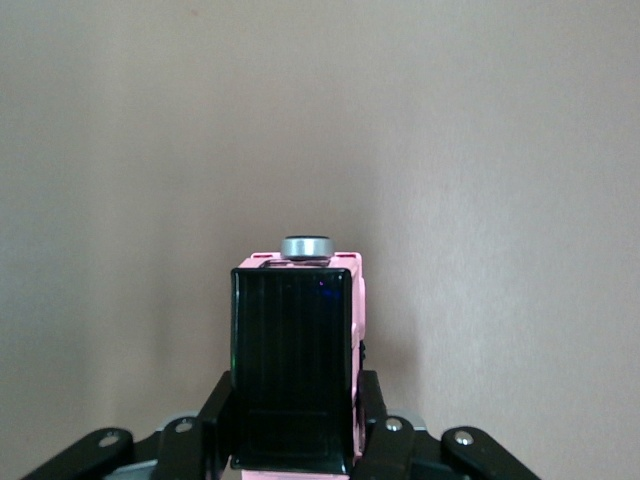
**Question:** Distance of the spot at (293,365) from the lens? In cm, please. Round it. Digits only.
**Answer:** 13

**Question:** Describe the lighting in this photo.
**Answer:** The lighting is soft and rather dim, with a faint sheen on the plain background surface.

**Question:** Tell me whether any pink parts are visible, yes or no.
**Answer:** Yes, there are pink parts.

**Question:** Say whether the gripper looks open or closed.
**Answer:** The gripper's full fingertips aren't clearly in view, so I can't tell whether it is open or closed.

